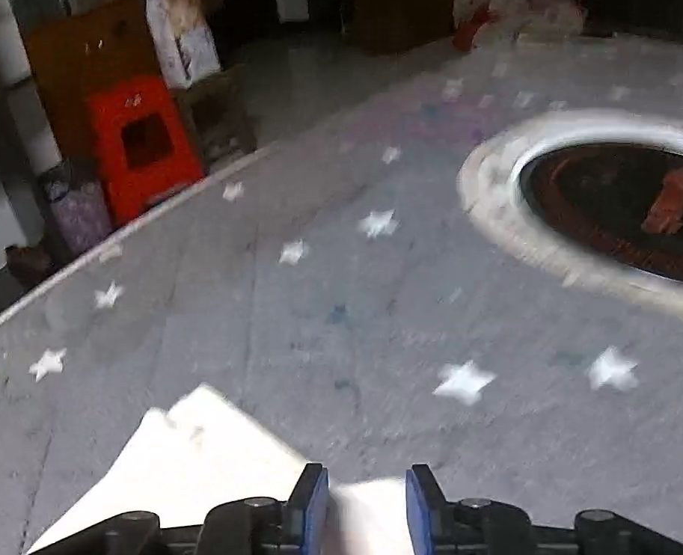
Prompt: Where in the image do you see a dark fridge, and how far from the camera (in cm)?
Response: not in the image

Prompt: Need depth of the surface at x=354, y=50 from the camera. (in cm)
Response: 385.1 centimeters

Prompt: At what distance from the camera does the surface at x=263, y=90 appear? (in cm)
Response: 325.1 centimeters

